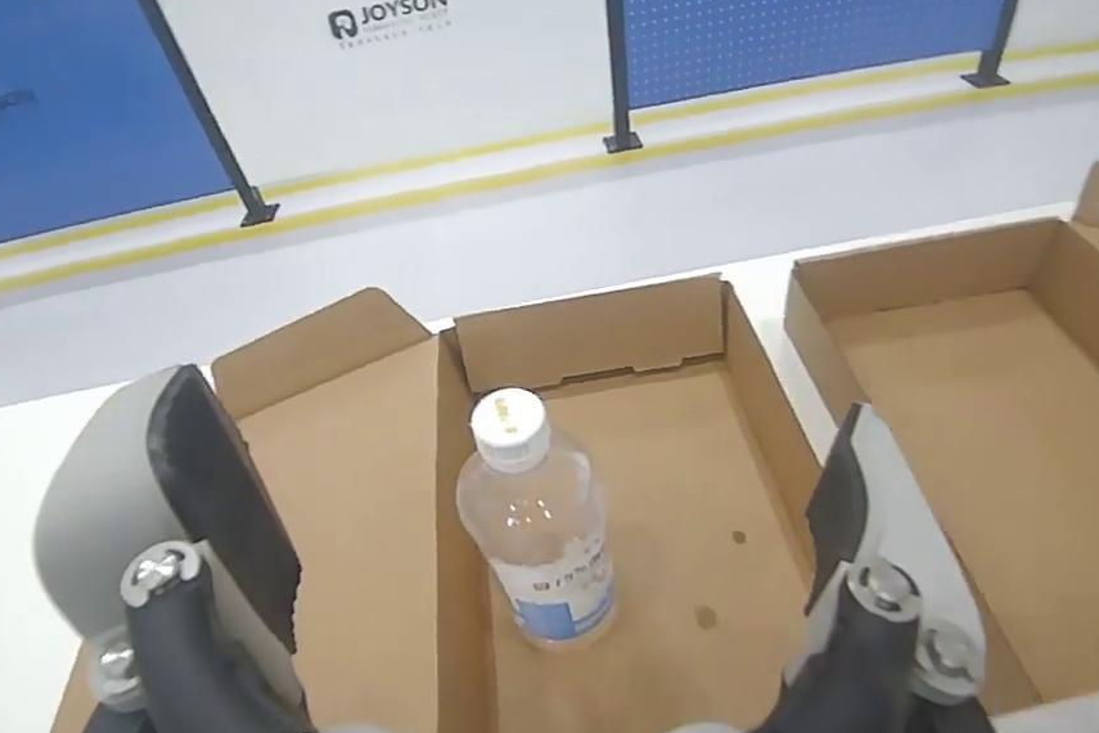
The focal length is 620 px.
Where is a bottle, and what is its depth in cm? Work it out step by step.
Location: (549, 553)
Endpoints: (478, 547), (600, 482)
Apparent size = √((600 - 478)² + (547 - 482)²) = 138 px
True size ≈ 6.2 cm
Distance from the camera = focal length × true size / apparent size = 620 × 6.2 / 138 = 27.9 cm
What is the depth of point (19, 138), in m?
2.18
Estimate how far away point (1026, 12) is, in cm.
216.3
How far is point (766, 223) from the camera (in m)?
1.90
